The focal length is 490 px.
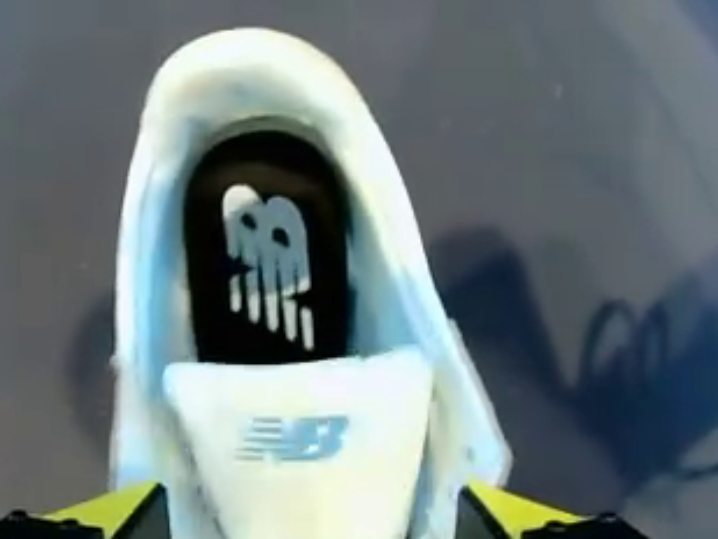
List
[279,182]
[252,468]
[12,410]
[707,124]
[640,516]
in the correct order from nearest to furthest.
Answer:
[252,468]
[279,182]
[12,410]
[640,516]
[707,124]

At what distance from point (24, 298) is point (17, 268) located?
0.016 meters

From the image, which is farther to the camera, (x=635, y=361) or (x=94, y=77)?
(x=635, y=361)

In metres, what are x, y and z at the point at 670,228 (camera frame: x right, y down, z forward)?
(0.180, -0.026, 0.242)

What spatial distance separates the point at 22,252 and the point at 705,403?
0.391 metres

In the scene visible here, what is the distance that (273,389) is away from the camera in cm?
10.9

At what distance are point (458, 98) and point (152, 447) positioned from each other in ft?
0.665

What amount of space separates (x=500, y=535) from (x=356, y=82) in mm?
202

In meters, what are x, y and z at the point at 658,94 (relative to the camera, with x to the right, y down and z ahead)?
(0.185, -0.109, 0.248)

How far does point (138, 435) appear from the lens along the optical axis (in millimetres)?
112

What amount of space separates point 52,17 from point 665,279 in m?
0.369

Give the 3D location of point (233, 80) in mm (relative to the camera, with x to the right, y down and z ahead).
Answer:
(-28, -44, 106)

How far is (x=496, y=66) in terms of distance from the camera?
233 millimetres

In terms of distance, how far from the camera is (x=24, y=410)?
194 mm

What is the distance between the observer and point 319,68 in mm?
110

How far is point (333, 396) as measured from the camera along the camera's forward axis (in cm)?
11.1

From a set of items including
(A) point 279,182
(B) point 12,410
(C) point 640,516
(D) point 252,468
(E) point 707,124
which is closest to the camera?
(D) point 252,468

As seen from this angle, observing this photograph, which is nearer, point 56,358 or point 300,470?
point 300,470

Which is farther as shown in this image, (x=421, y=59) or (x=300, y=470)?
(x=421, y=59)

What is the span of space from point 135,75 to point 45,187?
7.1 centimetres

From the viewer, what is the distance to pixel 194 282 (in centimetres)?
16.7

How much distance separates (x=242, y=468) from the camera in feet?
0.357

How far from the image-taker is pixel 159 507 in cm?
9.0
